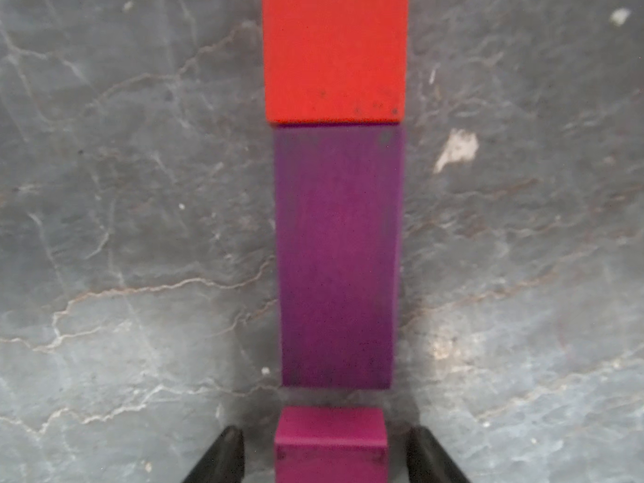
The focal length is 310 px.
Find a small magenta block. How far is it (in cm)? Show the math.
Location: (330, 471)
Opposite edges: (275, 471), (387, 473)
Size in pixels = sqrt((387 - 275)**2 + (473 - 471)**2) = 112 px
True size ~ 2.9 cm
Distance from the camera = focal length * true size / size in pixels = 310 * 2.9 / 112 = 8.0 cm
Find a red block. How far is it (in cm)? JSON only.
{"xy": [334, 48], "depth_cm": 6.3}
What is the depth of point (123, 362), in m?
0.095
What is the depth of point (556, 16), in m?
0.074
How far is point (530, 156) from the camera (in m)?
0.080
